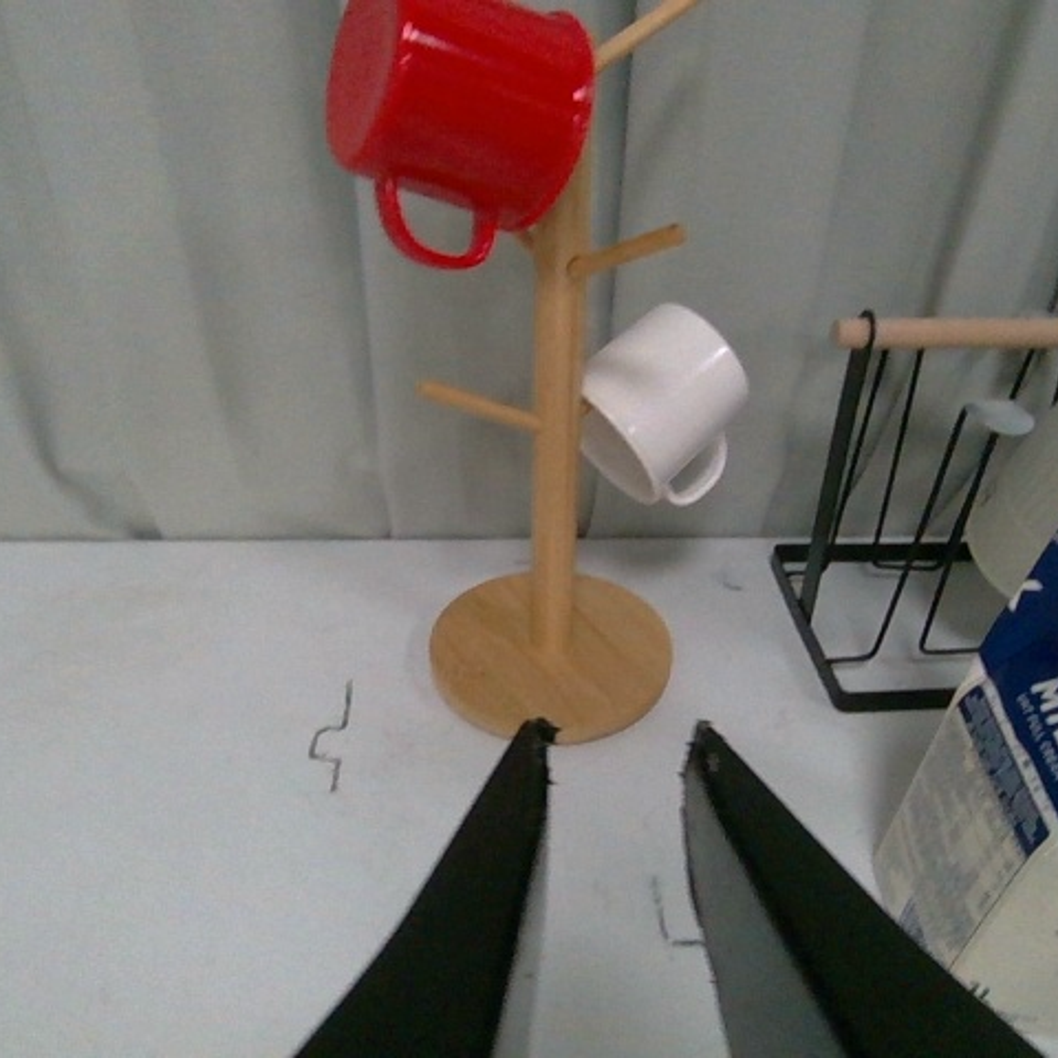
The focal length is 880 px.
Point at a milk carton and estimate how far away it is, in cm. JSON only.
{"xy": [1052, 858], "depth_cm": 23.6}
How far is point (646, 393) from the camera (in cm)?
37.2
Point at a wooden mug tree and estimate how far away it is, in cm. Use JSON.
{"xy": [556, 644], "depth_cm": 43.8}
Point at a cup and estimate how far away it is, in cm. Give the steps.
Position in the image: (459, 100)
Endpoints: (329, 134), (585, 134)
Span in the image = 585 - 329 = 256 px
Real span ≈ 8.3 cm
Distance = focal length * real span / span in the image = 880 * 8.3 / 256 = 28.5 cm
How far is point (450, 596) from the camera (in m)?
0.507
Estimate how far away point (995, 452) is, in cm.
40.4
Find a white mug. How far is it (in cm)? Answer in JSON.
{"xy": [664, 386], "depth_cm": 37.4}
